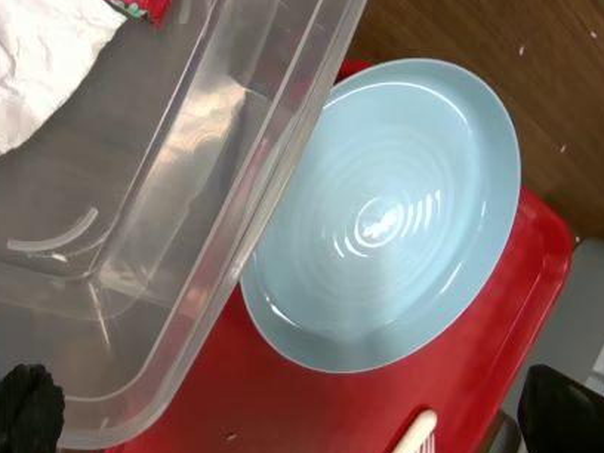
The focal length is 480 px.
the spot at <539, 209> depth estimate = 35.9 centimeters
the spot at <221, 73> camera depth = 22.5 centimeters
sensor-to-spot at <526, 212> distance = 36.4 centimeters
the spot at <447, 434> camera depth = 39.7 centimeters
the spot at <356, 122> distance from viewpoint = 26.5 centimeters
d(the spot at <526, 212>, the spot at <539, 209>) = 0.9 centimeters
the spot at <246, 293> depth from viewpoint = 25.8 centimeters
